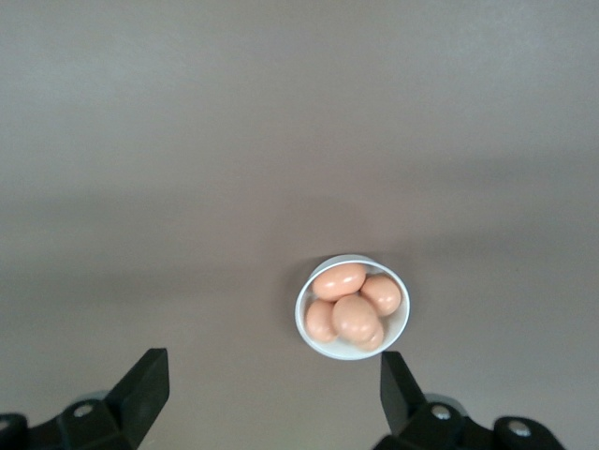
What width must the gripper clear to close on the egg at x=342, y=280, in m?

0.031 metres.

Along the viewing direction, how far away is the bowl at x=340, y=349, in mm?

399 millimetres.

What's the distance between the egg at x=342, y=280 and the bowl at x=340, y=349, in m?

0.082 metres.

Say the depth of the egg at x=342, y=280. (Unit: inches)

14.8 inches.

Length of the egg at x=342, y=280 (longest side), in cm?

5.9 centimetres.

